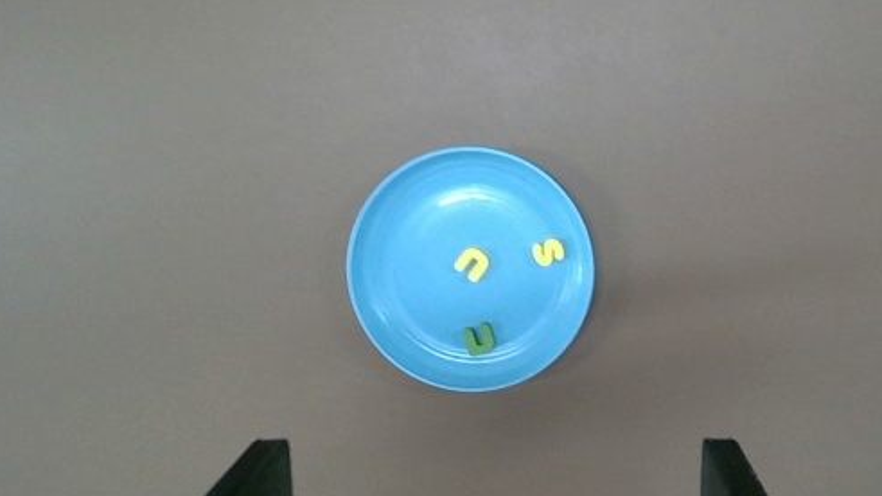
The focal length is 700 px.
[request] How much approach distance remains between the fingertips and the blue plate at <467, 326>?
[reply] 15.9 in
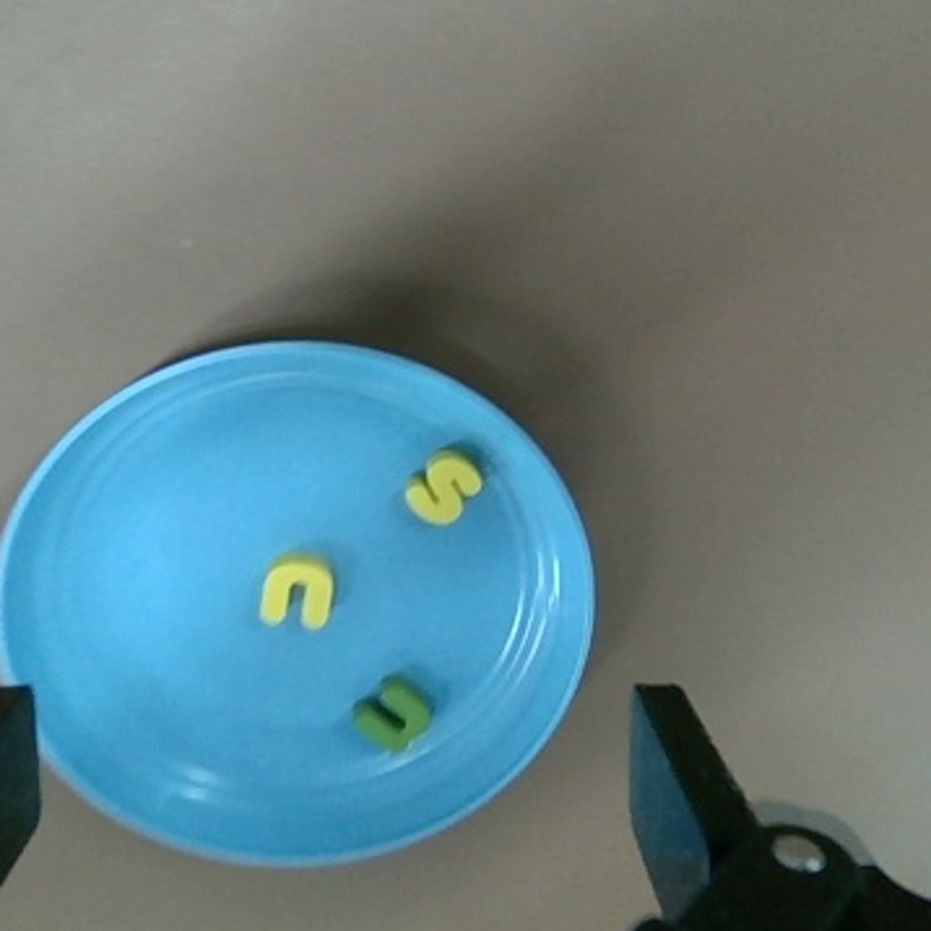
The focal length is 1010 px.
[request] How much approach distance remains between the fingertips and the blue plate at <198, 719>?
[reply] 7.3 in
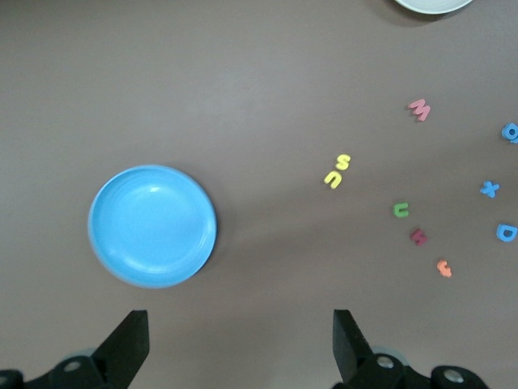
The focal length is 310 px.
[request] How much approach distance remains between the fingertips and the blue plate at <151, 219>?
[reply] 13.6 in
